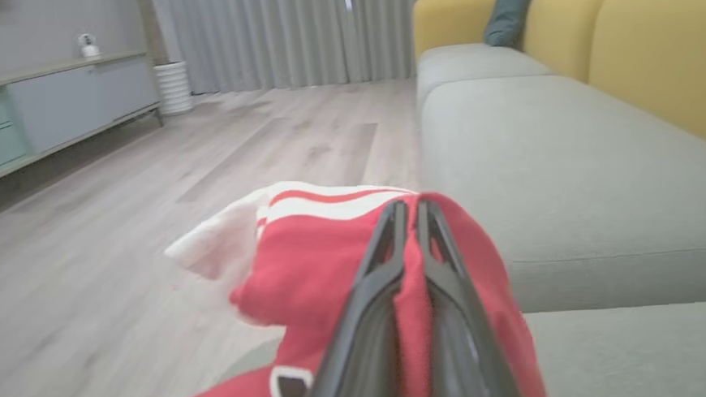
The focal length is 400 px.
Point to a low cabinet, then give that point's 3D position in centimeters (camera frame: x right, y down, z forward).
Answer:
[10,113], at (-145.0, -36.5, 182.3)

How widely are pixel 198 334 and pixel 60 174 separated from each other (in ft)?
5.585

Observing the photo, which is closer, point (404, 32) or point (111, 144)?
point (111, 144)

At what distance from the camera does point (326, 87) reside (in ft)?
11.686

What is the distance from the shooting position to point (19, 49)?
223.7cm

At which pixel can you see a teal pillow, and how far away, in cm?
[508, 8], 205.5 cm

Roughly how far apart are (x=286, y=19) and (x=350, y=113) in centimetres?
142.2

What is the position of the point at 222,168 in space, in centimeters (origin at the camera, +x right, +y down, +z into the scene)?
(-59.9, -14.4, 194.6)

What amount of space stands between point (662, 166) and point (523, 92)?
0.569m

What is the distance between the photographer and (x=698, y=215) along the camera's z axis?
0.461m

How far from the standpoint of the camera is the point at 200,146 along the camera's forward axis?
7.614ft

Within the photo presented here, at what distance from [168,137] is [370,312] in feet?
9.088

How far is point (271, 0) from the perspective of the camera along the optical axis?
3.406 metres

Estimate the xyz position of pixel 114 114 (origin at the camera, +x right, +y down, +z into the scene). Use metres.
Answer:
(-1.360, -0.491, 2.438)

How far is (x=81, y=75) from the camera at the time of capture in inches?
86.50

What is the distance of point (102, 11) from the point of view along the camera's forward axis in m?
2.779

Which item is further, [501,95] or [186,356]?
[501,95]

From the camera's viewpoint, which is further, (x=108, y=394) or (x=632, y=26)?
(x=632, y=26)

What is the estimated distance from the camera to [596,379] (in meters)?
0.275
